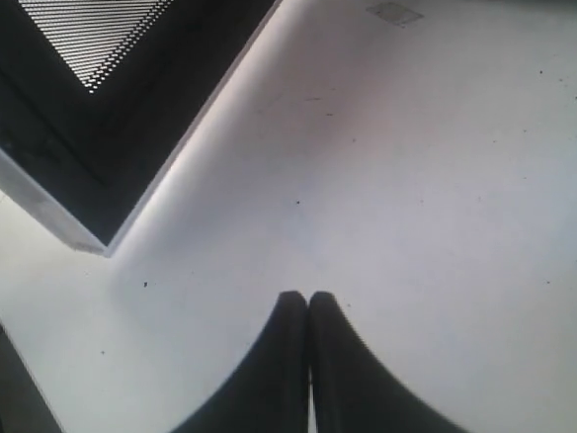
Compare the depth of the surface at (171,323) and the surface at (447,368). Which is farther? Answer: The surface at (171,323).
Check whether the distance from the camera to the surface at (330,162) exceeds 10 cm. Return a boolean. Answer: True
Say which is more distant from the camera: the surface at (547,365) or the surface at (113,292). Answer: The surface at (113,292).
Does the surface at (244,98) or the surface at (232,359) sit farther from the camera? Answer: The surface at (244,98).
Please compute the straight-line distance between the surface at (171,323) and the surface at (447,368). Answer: 14.6 cm.
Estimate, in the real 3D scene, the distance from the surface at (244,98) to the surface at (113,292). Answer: 17.8 cm.
